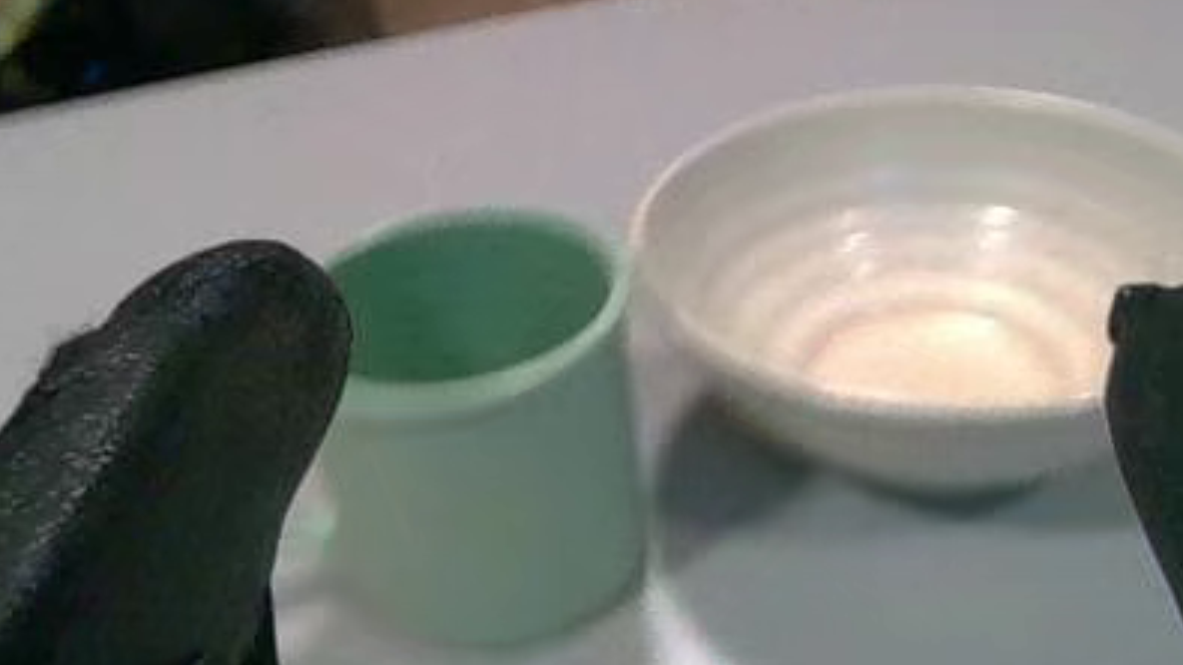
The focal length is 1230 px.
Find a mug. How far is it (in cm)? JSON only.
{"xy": [477, 417], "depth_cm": 25.7}
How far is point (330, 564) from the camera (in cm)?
31.8
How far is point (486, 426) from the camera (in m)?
0.26
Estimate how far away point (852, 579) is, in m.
0.30
